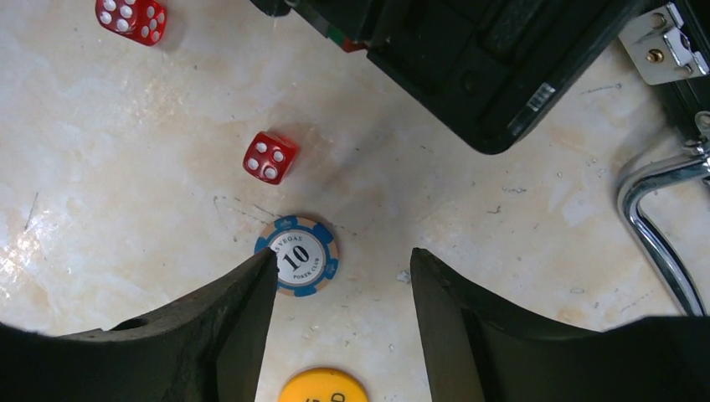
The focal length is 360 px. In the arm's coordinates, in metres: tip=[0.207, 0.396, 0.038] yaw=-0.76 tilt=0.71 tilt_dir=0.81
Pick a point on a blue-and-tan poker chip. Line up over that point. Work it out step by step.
Blue-and-tan poker chip: at (299, 239)
Spot straight below the gripper: (346, 239)
Offset right in the picture ≈ -0.022 m
Offset up in the picture ≈ 0.000 m
Picture right, in the arm's axes = (cos(yaw), sin(yaw)) = (cos(-0.76), sin(-0.76)) = (0.725, -0.689)
Picture up, in the arm's axes = (-sin(yaw), cos(yaw)) = (0.689, 0.725)
Move = offset right × picture right + offset up × picture up = -0.022 × (0.725, -0.689) + 0.000 × (0.689, 0.725) = (-0.016, 0.015) m
New position = tip + move = (0.207, 0.396) + (-0.016, 0.015) = (0.191, 0.411) m
Distance to move = √((-0.016)² + 0.015²) = 0.022 m
Lined up to begin with (within 0.02 m)? 0.022 ≥ 0.02, so no
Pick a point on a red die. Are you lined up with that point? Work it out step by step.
Red die: at (131, 17)
Spot straight below the gripper: (346, 239)
Offset right in the picture ≈ -0.082 m
Offset up in the picture ≈ 0.092 m
Picture right, in the arm's axes = (cos(yaw), sin(yaw)) = (cos(-0.76), sin(-0.76)) = (0.725, -0.689)
Picture up, in the arm's axes = (-sin(yaw), cos(yaw)) = (0.689, 0.725)
Move = offset right × picture right + offset up × picture up = -0.082 × (0.725, -0.689) + 0.092 × (0.689, 0.725) = (0.004, 0.123) m
New position = tip + move = (0.207, 0.396) + (0.004, 0.123) = (0.211, 0.519) m
Distance to move = √(0.004² + 0.123²) = 0.123 m
Lined up (within 0.02 m)? 0.123 ≥ 0.02, so no
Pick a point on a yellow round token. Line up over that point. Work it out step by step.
Yellow round token: at (319, 384)
Spot straight below the gripper: (346, 239)
Offset right in the picture ≈ -0.013 m
Offset up in the picture ≈ -0.077 m
Picture right, in the arm's axes = (cos(yaw), sin(yaw)) = (cos(-0.76), sin(-0.76)) = (0.725, -0.689)
Picture up, in the arm's axes = (-sin(yaw), cos(yaw)) = (0.689, 0.725)
Move = offset right × picture right + offset up × picture up = -0.013 × (0.725, -0.689) + (-0.077) × (0.689, 0.725) = (-0.062, -0.047) m
New position = tip + move = (0.207, 0.396) + (-0.062, -0.047) = (0.145, 0.349) m
Distance to move = √((-0.062)² + (-0.047)²) = 0.078 m
Lined up to begin with (within 0.02 m)? 0.078 ≥ 0.02, so no
